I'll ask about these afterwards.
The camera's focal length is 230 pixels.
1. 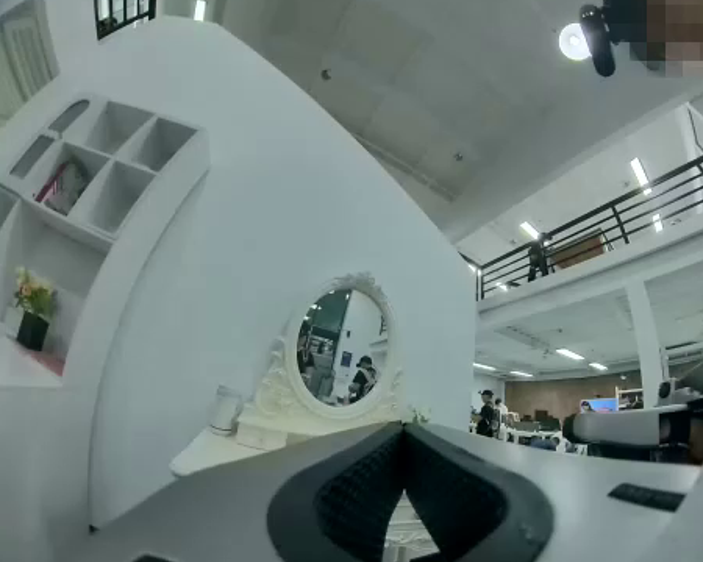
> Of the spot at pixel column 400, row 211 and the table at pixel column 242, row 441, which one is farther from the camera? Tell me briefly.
The spot at pixel column 400, row 211.
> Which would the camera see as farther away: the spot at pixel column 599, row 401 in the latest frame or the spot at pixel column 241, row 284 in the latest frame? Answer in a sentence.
The spot at pixel column 599, row 401 in the latest frame lies farther out.
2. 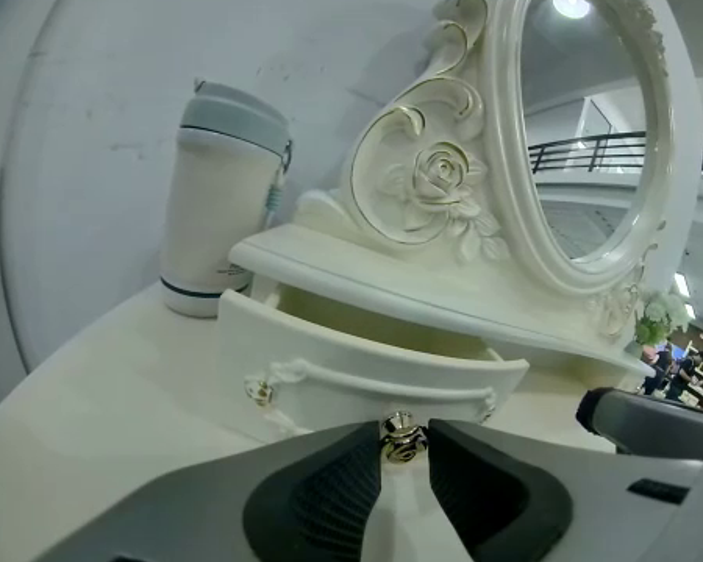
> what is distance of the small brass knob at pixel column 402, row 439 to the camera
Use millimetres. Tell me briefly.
92 millimetres or so.
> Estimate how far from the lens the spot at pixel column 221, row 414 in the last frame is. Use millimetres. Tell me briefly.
127 millimetres, roughly.
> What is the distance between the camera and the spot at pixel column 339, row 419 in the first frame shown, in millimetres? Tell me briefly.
Approximately 936 millimetres.
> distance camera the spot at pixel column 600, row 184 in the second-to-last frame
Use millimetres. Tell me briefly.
Roughly 2943 millimetres from the viewpoint.
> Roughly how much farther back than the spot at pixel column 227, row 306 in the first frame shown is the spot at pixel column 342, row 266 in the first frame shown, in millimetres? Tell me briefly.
270 millimetres more distance.
